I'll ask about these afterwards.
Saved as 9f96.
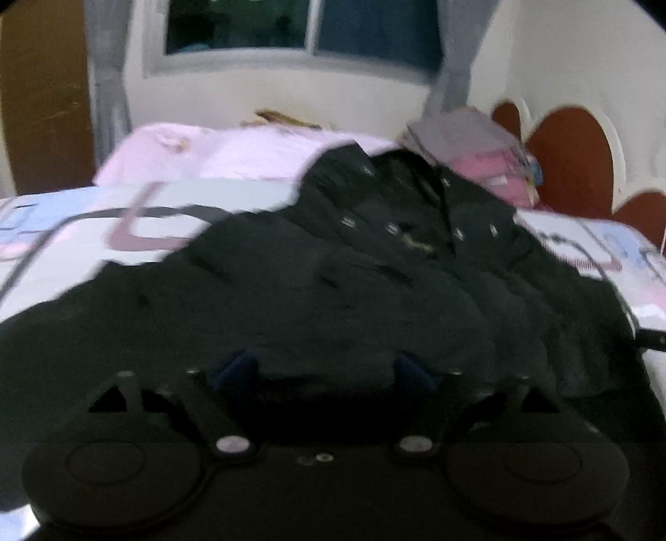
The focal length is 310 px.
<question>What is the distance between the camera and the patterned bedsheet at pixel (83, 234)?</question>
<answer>0.27 meters.</answer>
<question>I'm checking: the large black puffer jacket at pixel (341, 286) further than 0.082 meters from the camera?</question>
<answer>Yep.</answer>
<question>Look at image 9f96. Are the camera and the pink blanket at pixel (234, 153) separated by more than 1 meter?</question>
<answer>Nope.</answer>
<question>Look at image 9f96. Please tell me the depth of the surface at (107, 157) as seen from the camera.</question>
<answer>1.22 meters.</answer>
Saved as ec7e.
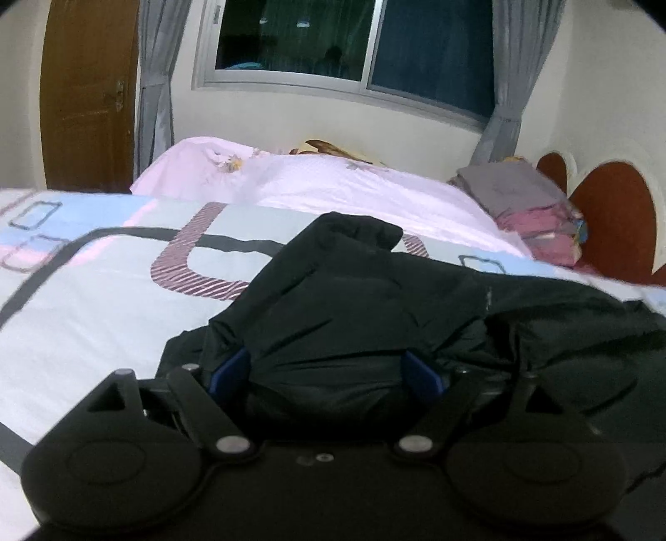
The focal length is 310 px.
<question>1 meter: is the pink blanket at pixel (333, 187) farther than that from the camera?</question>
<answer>Nope.</answer>
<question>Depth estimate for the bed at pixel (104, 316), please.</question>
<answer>0.18 meters.</answer>
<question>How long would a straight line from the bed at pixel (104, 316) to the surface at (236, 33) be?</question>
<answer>1.63 meters.</answer>
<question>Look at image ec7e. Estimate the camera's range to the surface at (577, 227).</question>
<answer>1.01 meters.</answer>
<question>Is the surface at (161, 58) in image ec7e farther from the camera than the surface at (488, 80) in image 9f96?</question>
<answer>Nope.</answer>
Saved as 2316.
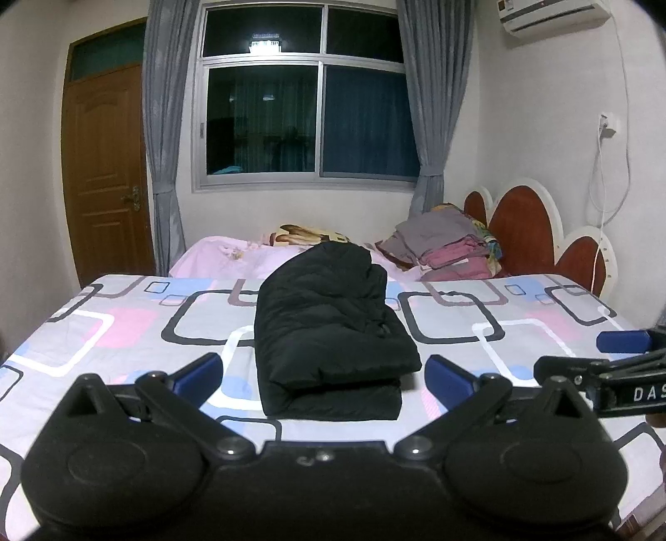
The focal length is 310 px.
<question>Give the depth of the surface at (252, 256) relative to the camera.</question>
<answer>1.22 meters.</answer>
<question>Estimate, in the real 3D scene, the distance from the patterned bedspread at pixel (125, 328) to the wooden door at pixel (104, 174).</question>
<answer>1.82 meters.</answer>
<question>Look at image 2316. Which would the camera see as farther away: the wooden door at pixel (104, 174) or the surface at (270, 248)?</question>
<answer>The wooden door at pixel (104, 174).</answer>
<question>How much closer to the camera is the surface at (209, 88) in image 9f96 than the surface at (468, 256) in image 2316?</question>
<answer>0.31 meters.</answer>
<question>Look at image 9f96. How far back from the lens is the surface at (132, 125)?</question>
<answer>1.29 meters.</answer>
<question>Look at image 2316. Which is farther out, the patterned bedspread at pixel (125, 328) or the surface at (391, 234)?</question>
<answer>The surface at (391, 234).</answer>
